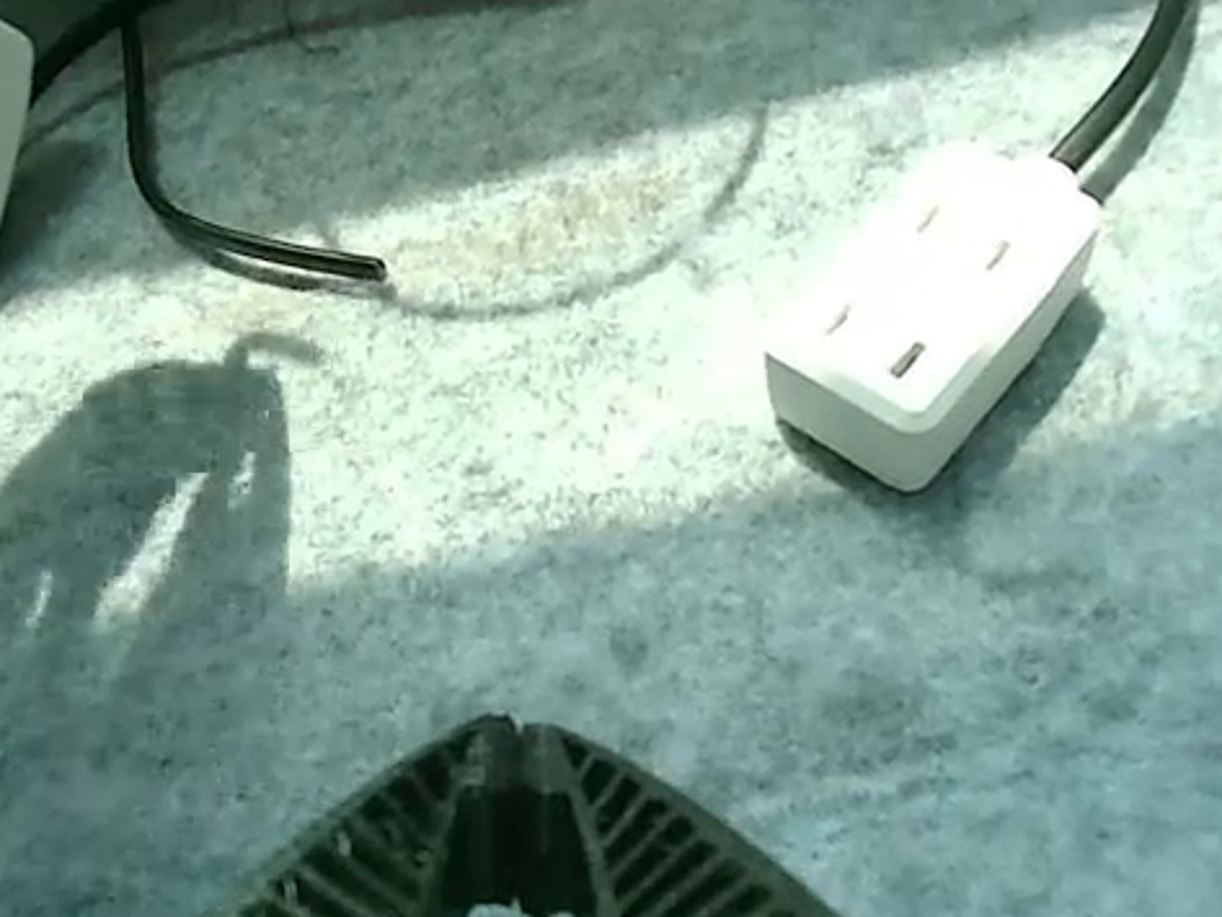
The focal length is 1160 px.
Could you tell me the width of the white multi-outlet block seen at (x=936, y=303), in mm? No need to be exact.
Looks like 31 mm.
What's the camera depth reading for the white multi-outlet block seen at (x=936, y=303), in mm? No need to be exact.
About 165 mm.
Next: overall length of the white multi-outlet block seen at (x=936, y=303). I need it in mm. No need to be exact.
I'd say 57 mm.
